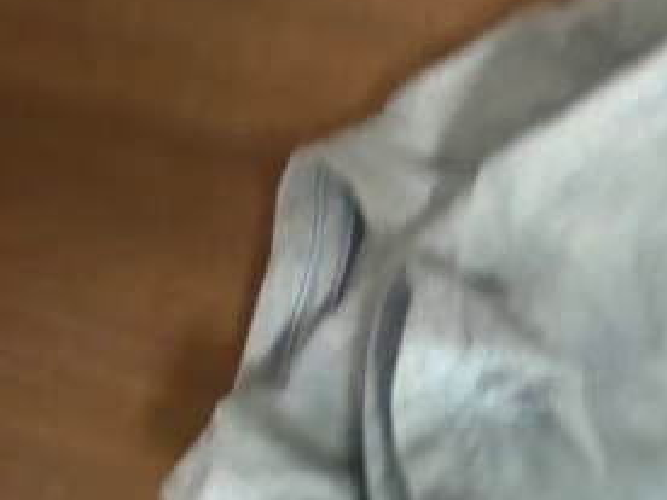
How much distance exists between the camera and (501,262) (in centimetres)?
20.3

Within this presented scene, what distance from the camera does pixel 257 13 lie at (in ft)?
0.803

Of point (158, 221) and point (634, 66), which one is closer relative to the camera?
point (634, 66)

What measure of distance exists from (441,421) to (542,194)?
6.5 centimetres

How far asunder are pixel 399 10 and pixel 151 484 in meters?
0.156

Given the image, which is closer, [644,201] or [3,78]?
[644,201]

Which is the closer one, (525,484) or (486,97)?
(525,484)

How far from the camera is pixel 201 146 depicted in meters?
0.232

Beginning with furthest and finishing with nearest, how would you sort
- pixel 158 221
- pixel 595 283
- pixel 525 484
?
pixel 158 221 > pixel 595 283 > pixel 525 484

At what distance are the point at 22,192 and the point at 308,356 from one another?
0.100 meters

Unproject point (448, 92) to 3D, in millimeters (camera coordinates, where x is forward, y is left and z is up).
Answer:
(223, -33, 45)

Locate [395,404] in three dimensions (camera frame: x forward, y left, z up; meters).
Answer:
(0.186, -0.015, -0.037)

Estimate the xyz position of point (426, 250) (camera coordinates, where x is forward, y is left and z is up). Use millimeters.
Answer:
(201, -24, 0)

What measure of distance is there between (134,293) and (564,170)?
121 millimetres

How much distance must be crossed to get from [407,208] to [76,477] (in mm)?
112

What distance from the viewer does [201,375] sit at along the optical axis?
21.3cm

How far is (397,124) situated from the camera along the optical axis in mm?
220

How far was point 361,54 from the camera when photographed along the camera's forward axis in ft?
0.785

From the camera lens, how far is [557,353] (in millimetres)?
198

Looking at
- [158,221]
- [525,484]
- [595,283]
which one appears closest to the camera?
[525,484]

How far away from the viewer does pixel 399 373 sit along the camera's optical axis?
186 millimetres

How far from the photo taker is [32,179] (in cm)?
23.1

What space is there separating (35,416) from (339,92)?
12.6cm
